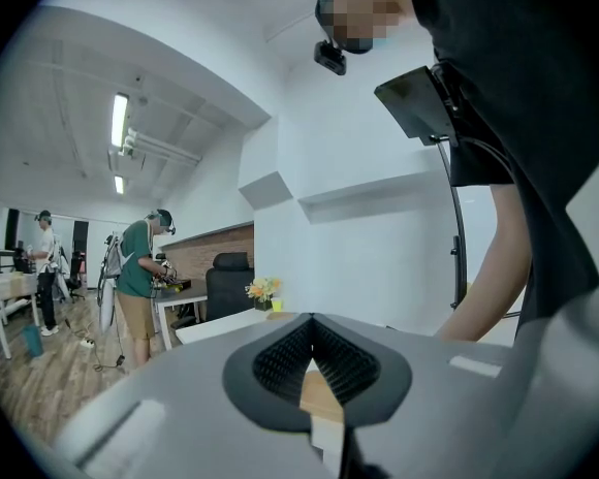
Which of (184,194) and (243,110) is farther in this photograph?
(184,194)

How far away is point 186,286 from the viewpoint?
1.538 metres

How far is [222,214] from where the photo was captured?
1.636 metres

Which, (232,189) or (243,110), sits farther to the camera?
(232,189)

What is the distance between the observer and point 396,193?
793mm

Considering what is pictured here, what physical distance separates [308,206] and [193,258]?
235.1cm

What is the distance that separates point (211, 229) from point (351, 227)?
1.628 m

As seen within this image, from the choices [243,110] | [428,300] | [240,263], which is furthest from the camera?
[240,263]

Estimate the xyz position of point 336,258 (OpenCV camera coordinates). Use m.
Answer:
(0.237, 0.125, 0.987)

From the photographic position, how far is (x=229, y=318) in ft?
2.633

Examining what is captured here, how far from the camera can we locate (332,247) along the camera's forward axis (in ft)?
3.315

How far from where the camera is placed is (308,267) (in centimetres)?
103.2

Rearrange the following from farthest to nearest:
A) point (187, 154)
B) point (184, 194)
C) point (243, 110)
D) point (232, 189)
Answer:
point (184, 194), point (187, 154), point (232, 189), point (243, 110)

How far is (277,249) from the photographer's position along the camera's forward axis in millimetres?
1047

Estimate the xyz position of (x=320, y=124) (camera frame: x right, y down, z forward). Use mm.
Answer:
(138, -814, 947)

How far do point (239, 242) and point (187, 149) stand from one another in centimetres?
231.6

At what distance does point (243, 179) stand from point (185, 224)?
2.072 m

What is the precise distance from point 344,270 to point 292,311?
1.364 feet

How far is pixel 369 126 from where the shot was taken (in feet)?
2.462

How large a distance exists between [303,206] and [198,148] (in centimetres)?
274.9

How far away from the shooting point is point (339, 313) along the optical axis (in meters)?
0.945

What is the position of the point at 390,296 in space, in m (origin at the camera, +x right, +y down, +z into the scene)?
(0.518, 0.331, 0.778)

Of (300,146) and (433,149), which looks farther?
(300,146)
